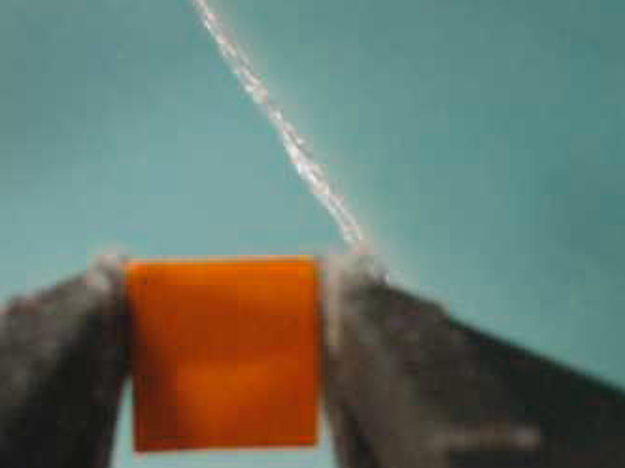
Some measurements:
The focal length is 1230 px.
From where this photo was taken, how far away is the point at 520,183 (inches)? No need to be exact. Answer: 12 inches
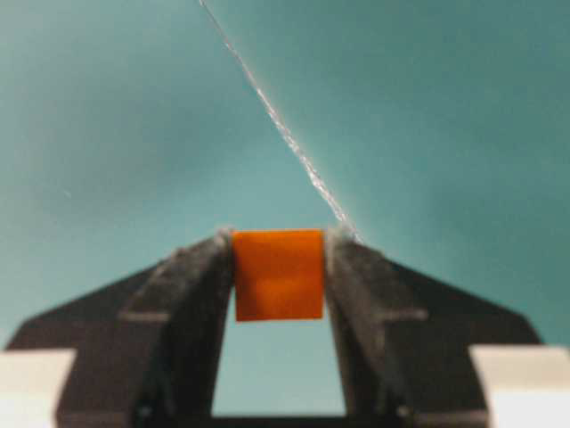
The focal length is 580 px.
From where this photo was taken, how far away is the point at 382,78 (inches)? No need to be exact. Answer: 12 inches
